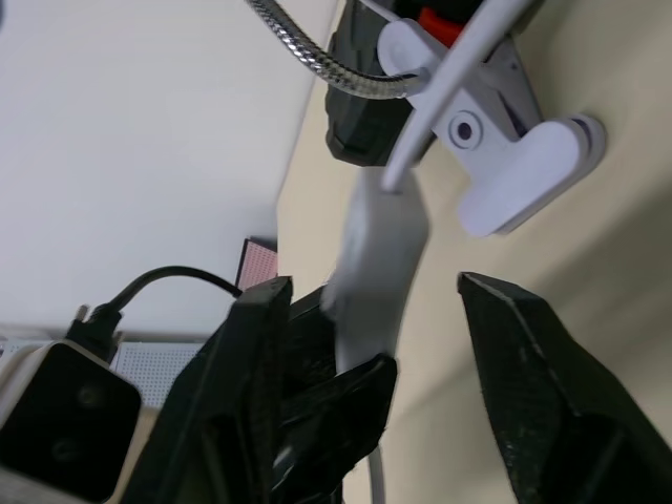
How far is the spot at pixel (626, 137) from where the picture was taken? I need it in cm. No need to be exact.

Looks like 16 centimetres.

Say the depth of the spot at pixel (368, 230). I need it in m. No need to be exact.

Somewhere near 0.09 metres.

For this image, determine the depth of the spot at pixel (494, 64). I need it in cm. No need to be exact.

Estimated at 20 centimetres.

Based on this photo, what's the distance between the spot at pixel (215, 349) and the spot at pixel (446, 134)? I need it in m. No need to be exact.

0.17 metres or so.

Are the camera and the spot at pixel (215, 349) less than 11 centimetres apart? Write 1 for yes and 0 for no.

1

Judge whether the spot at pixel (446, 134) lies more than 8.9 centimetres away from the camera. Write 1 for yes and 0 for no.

1

